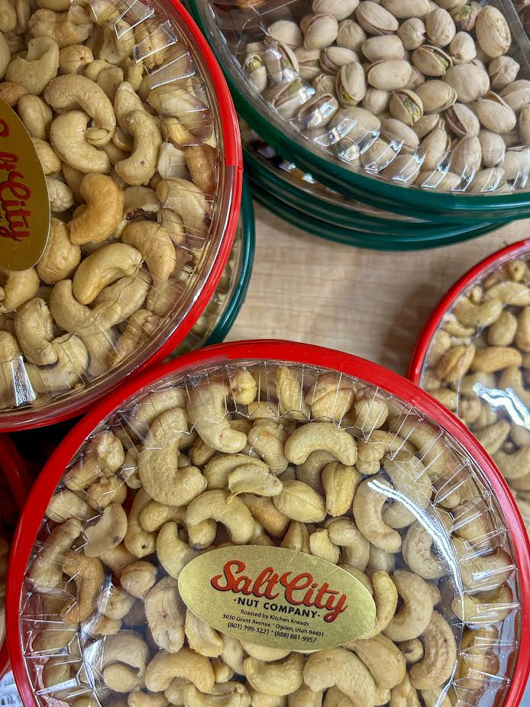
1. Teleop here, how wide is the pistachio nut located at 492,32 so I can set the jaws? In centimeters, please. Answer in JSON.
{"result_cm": 1.3}
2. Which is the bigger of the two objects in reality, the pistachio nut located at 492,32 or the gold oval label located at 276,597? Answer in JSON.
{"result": "gold oval label"}
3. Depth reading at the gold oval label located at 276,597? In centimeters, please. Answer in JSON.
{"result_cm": 25.6}
